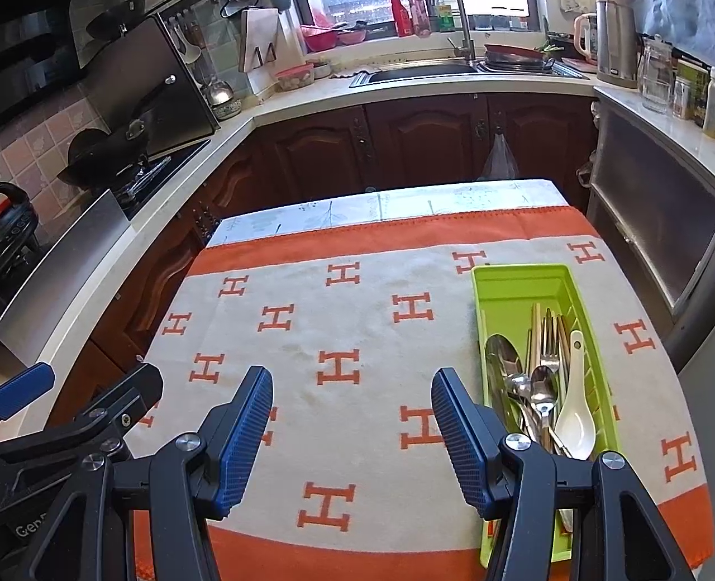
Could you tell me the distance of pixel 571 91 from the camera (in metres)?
0.742

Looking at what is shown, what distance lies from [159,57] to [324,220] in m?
0.748

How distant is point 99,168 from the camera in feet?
2.064

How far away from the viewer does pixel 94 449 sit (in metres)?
0.077

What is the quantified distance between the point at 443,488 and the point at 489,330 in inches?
6.92

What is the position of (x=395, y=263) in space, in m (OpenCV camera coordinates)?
(0.051, -0.037, 0.464)

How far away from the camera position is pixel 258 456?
30.4cm

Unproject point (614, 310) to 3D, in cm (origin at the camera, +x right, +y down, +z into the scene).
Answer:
(30.9, 2.4, 32.8)

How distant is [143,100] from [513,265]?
76.4cm

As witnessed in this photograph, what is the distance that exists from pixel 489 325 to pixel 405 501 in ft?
0.675

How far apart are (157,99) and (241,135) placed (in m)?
0.311

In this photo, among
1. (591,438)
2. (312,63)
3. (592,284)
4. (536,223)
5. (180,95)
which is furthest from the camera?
(312,63)

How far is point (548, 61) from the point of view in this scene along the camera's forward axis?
0.861 m

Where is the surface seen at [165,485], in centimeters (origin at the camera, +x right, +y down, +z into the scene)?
(-4.3, 4.4, 5.9)

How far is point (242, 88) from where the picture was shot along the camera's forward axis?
102.8 centimetres

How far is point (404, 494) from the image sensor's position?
0.837 feet

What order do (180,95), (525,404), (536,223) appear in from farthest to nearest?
1. (180,95)
2. (536,223)
3. (525,404)

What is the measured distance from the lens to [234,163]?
881 mm

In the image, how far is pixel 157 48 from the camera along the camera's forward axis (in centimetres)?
66.1

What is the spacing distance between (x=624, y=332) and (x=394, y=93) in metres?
0.847

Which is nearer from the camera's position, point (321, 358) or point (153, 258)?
point (321, 358)

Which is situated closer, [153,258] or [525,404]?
[525,404]
